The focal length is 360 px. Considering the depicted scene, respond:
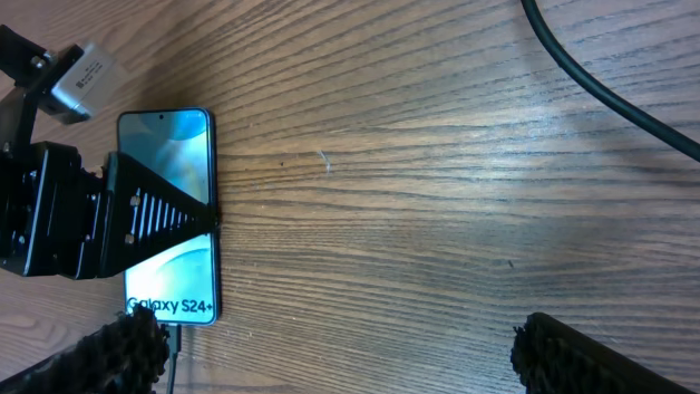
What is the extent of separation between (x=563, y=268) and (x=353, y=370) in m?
0.131

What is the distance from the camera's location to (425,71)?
18.9 centimetres

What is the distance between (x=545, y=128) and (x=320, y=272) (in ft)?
0.482

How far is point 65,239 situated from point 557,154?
238mm

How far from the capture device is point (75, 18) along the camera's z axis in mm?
341

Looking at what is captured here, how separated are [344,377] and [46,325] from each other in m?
0.380

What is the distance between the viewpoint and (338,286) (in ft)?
0.725

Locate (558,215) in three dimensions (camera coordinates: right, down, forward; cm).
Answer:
(9.5, 0.9, 16.4)

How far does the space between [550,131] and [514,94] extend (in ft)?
0.078

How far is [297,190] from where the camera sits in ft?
0.757

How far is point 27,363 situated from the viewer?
422mm

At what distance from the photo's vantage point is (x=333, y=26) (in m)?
0.213

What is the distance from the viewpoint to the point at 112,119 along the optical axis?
1.050 feet

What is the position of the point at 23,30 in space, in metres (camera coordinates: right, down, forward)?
(-0.354, -0.180, 0.388)

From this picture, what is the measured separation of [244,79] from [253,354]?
0.192 m

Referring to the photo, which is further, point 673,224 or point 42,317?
point 42,317

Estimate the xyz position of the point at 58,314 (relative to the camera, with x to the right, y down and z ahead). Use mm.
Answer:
(-313, 126, 383)

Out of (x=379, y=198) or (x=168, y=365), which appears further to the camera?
(x=168, y=365)

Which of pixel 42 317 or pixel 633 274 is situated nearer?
pixel 633 274

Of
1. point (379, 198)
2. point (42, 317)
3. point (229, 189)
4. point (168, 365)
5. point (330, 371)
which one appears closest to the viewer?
point (379, 198)

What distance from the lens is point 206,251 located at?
25.9 centimetres

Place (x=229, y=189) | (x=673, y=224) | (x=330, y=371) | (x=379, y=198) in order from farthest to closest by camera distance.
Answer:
(x=229, y=189)
(x=330, y=371)
(x=379, y=198)
(x=673, y=224)

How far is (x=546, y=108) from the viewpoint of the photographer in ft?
0.540
